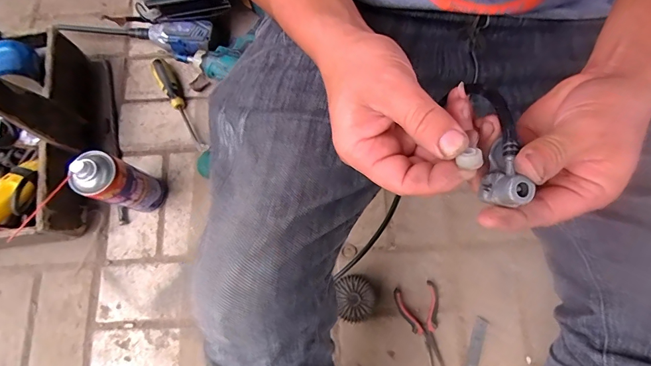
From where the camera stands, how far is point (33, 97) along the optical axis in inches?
22.83

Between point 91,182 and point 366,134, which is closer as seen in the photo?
point 366,134

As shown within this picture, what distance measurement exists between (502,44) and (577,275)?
23.3 centimetres

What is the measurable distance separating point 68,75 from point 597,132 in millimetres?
759

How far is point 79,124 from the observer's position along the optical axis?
65.7 centimetres

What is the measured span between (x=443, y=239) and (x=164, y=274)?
0.471 meters

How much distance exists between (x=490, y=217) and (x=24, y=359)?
75.9cm

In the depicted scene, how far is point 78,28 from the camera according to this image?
2.405 ft

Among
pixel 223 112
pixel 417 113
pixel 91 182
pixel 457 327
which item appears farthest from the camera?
pixel 457 327

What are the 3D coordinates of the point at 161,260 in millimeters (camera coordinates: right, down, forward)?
(-274, 131, 657)

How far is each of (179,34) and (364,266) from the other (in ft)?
1.732

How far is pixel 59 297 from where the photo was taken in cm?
65.2

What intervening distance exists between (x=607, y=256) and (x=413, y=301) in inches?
13.05

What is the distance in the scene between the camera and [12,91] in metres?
0.541

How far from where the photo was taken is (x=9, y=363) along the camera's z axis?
0.637 meters

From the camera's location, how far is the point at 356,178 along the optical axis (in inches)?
13.63

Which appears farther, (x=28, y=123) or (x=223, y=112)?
(x=28, y=123)

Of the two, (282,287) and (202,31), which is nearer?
(282,287)

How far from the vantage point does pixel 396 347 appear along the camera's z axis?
0.597 m

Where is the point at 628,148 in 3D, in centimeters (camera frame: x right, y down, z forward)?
(18.0, -2.0, 21.2)

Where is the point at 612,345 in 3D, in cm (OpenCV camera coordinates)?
(25.8, 14.5, 32.4)

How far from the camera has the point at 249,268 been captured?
1.004 ft

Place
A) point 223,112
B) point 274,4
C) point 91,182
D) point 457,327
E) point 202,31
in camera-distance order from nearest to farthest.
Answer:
1. point 274,4
2. point 223,112
3. point 91,182
4. point 457,327
5. point 202,31
